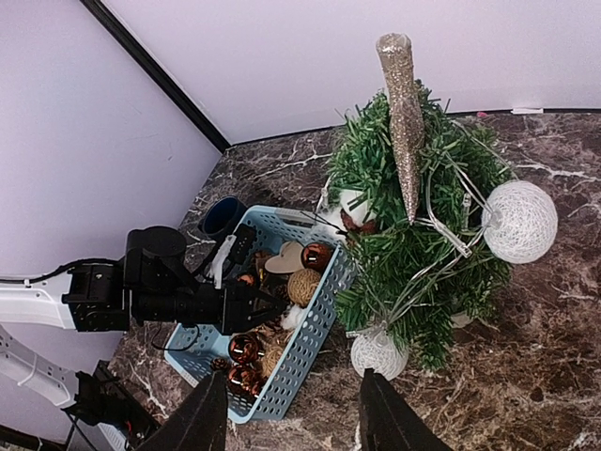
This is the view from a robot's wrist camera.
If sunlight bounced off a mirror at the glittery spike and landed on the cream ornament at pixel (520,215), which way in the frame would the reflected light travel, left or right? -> right
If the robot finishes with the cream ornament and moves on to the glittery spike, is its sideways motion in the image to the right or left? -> left
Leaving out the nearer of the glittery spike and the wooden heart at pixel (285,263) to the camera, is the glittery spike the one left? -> no
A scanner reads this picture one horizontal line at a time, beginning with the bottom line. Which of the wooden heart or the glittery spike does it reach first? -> the wooden heart
